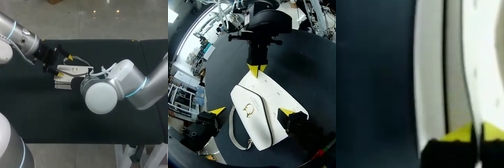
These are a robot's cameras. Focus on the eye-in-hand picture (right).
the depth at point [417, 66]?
5.3 in
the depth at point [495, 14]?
4.5 in
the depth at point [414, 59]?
5.3 in
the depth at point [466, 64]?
3.9 in
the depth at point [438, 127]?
5.5 in
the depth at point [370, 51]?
4.6 in
